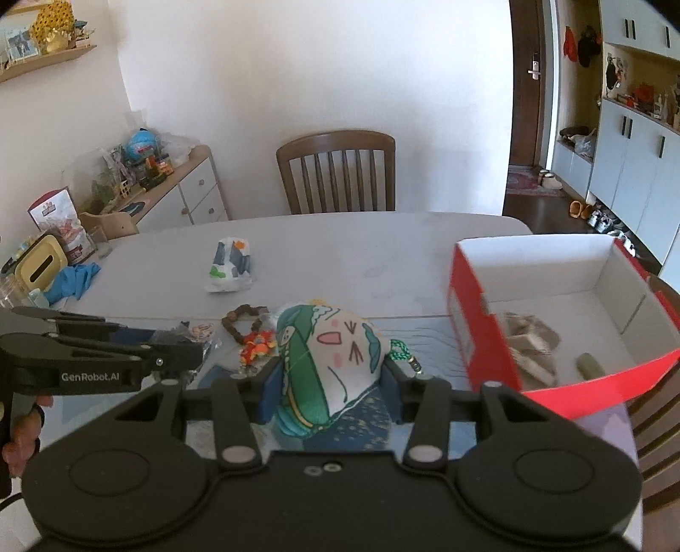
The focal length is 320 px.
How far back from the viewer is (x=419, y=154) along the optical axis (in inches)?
46.09

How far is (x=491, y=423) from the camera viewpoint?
0.221ft

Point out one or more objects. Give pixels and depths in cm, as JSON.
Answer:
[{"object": "green-and-white plush charm", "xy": [327, 365], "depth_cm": 13.1}]

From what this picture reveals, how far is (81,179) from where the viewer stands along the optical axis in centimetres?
77.1

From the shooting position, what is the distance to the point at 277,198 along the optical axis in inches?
53.39

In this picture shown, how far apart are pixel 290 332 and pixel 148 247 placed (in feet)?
2.289

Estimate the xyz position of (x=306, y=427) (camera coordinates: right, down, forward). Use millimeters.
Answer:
(-12, 60, 130)

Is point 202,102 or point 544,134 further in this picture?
point 544,134

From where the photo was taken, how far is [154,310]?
0.501m

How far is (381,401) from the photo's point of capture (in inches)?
13.15

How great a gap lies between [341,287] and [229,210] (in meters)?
1.114

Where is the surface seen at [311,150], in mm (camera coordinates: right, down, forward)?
(-81, -529, 1108)

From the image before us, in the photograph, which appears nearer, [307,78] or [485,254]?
[485,254]

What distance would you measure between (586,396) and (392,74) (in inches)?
46.00

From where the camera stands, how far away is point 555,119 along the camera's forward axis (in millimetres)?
2009

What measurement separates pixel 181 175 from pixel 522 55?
9.415 ft

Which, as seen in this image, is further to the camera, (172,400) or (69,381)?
(69,381)

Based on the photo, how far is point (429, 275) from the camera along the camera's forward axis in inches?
18.84
